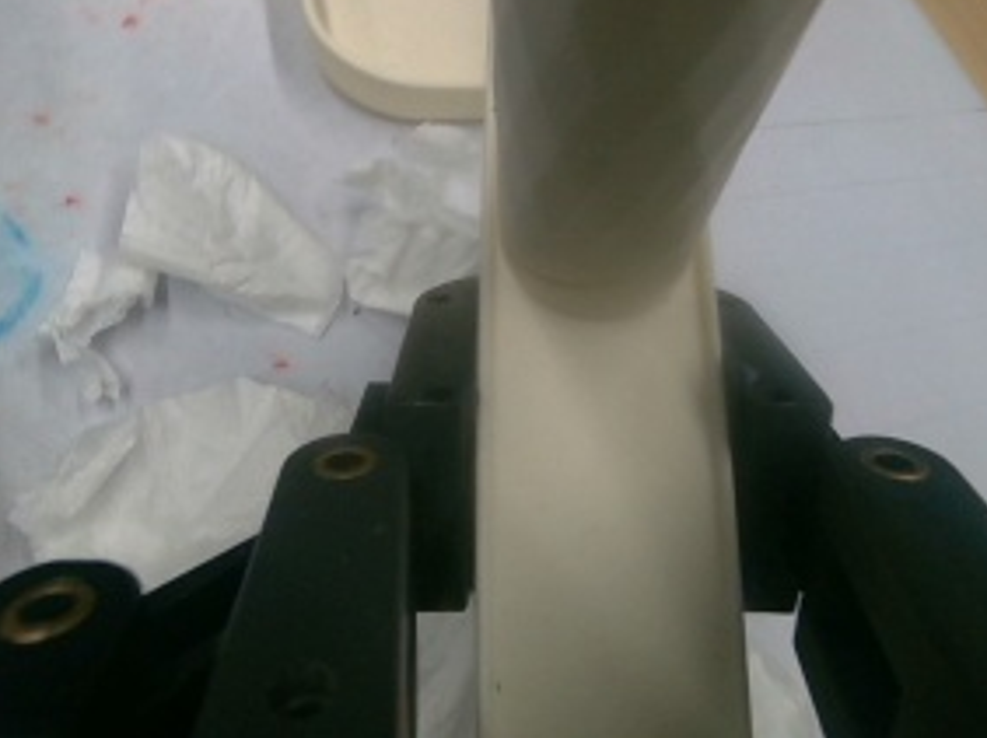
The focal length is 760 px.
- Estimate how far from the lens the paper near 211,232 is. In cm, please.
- 19.7 cm
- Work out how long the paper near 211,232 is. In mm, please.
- 60 mm
